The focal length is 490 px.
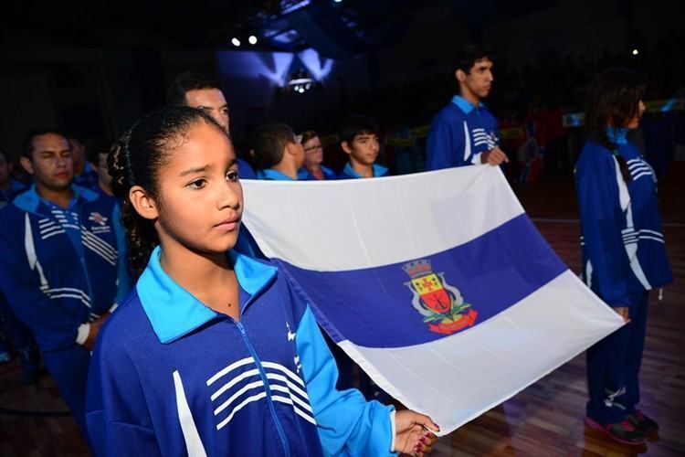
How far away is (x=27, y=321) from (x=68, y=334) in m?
0.16

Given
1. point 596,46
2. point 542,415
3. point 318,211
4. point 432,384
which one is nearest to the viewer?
point 432,384

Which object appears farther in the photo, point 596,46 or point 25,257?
point 596,46

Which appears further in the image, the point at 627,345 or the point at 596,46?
the point at 596,46

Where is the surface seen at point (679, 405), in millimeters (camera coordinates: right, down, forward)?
(1549, 811, 2230)

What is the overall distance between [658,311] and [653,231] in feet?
5.64

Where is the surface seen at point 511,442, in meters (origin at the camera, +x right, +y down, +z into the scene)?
(0.73, 0.93, 2.12)

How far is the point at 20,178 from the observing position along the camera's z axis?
5.68 metres

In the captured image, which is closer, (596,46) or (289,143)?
(289,143)

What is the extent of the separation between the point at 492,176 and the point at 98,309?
1.94 m

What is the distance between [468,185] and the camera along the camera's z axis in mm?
2324

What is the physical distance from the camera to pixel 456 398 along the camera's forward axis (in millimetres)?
1443

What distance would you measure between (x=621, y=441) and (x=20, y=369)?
12.7 ft

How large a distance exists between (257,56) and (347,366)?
16766mm

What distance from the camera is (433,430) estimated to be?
100 cm

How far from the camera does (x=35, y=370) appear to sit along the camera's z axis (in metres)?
3.47

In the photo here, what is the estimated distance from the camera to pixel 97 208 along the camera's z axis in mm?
2236

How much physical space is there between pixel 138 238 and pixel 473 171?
68.6 inches

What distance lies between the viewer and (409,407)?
1339 millimetres

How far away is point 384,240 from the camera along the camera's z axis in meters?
1.96

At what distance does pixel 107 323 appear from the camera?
2.88 ft

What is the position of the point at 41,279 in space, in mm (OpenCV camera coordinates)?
(-1240, 209, 2002)

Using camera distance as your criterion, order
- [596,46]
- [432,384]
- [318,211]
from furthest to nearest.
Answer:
[596,46] > [318,211] > [432,384]
